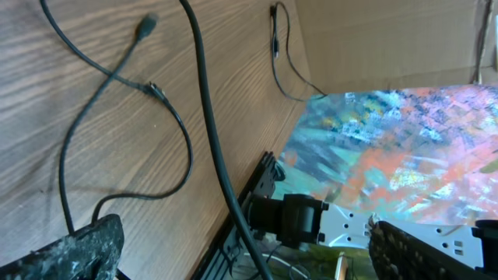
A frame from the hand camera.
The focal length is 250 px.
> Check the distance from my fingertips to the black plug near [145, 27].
31.4 centimetres
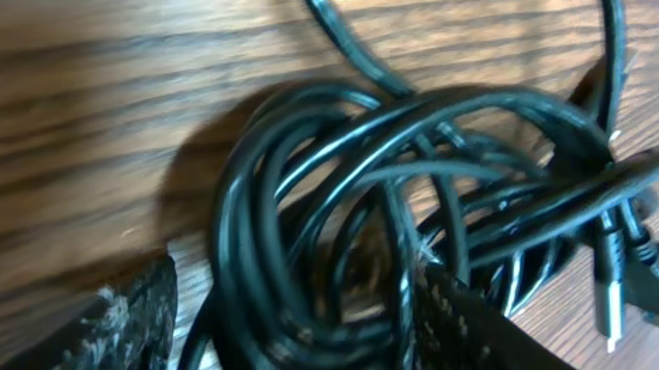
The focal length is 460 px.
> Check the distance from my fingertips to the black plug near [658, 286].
10.4 centimetres
